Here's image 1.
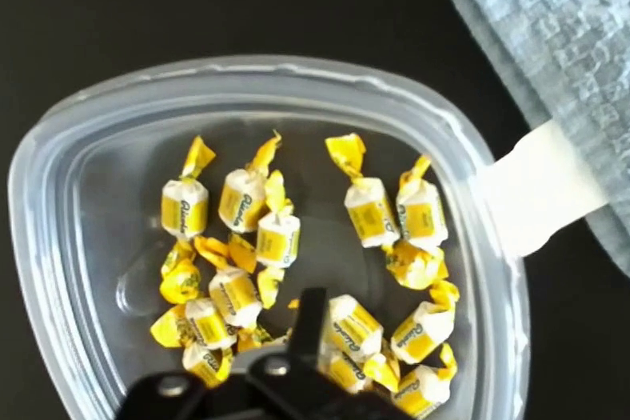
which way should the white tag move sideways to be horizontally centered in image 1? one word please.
left
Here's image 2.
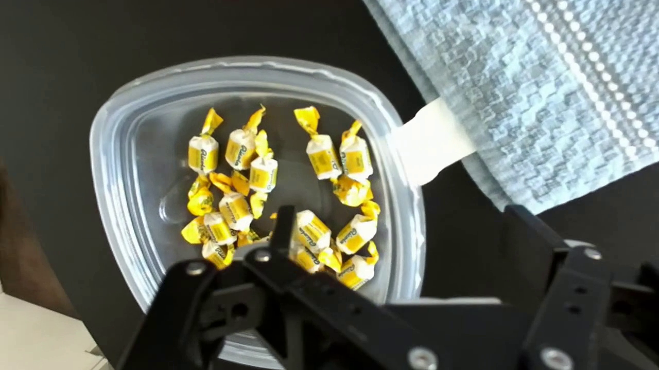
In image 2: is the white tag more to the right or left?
right
